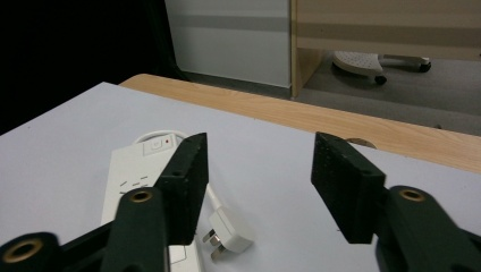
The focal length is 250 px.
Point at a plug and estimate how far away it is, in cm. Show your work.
Position in the image: (229, 236)
Endpoints: (203, 240), (232, 211)
Apparent size = sqrt((232 - 203)^2 + (240 - 211)^2) = 41 px
Physical size ≈ 3.6 cm
Distance = focal length * physical size / apparent size = 250 * 3.6 / 41 = 22.0 cm
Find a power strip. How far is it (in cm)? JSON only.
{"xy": [138, 161], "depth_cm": 30.0}
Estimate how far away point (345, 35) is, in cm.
121.9
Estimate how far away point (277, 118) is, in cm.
40.8
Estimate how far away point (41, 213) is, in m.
0.29
